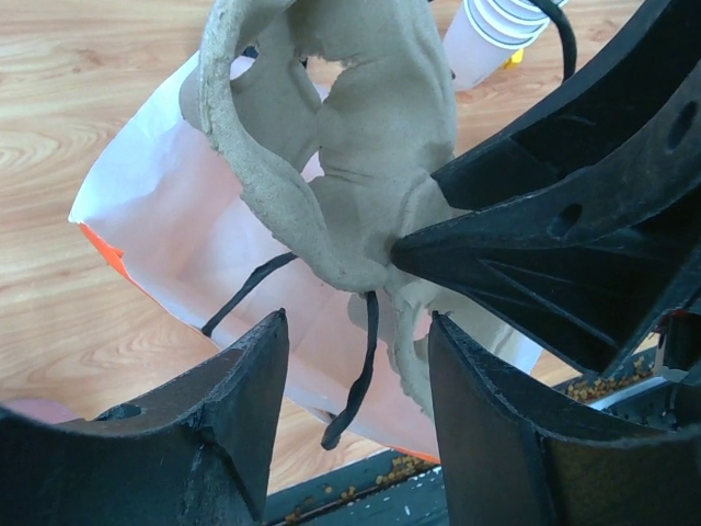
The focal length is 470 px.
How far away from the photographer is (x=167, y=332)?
0.451m

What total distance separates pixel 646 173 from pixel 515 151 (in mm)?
74

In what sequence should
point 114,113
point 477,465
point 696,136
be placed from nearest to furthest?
point 696,136 < point 477,465 < point 114,113

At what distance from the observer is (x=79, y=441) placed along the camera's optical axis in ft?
0.135

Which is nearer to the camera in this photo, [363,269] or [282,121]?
[363,269]

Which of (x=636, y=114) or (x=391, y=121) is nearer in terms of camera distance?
(x=636, y=114)

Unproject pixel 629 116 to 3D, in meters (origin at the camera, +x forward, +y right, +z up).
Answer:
(0.125, 0.075, 0.039)

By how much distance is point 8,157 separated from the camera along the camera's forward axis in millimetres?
447

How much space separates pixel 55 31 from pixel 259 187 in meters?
0.507

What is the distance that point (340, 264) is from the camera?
0.137 meters

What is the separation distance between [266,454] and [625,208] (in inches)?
3.69

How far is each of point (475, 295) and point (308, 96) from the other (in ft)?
0.310

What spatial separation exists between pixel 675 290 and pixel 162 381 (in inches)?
17.19

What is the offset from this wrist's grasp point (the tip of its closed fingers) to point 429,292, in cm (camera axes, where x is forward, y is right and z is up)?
(4.0, 3.0, 0.7)

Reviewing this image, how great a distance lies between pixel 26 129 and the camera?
0.456 m

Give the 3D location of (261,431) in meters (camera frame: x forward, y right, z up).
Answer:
(0.106, -0.020, -0.038)

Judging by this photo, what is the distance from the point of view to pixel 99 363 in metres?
0.432

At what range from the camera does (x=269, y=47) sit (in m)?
0.160

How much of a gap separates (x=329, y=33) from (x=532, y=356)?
0.593 ft

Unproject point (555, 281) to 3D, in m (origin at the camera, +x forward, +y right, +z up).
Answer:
(0.134, 0.059, -0.005)

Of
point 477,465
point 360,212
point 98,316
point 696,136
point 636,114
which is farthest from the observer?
point 98,316

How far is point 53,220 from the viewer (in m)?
0.446

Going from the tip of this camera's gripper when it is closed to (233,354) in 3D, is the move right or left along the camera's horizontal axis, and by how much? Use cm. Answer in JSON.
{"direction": "left", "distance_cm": 2.9}

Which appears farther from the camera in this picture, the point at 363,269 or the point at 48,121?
the point at 48,121

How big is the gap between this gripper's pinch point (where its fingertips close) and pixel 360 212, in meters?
0.041

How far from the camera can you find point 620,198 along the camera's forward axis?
8.6 cm

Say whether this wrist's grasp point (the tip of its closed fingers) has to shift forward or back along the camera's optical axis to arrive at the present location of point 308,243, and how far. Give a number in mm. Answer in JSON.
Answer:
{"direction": "back", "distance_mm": 24}
